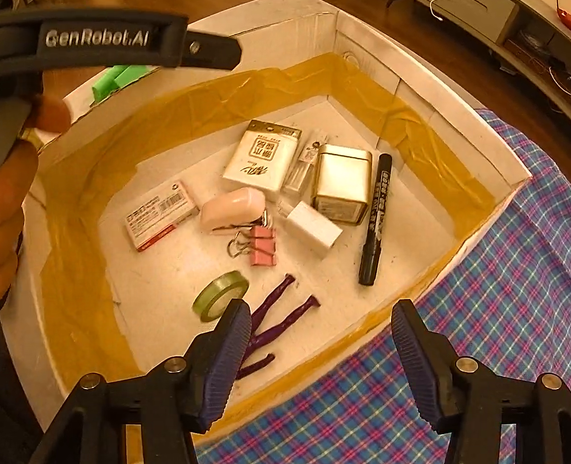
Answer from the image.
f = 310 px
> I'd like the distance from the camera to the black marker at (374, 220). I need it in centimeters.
25.1 cm.
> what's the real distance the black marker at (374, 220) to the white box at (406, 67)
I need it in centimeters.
13.1 cm.
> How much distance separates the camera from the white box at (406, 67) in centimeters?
20.1 cm.
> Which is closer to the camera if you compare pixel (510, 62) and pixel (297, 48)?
Pixel (297, 48).
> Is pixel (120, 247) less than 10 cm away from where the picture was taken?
Nope.
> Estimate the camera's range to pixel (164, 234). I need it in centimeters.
26.6 cm.
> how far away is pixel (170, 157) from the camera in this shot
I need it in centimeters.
27.6 cm.
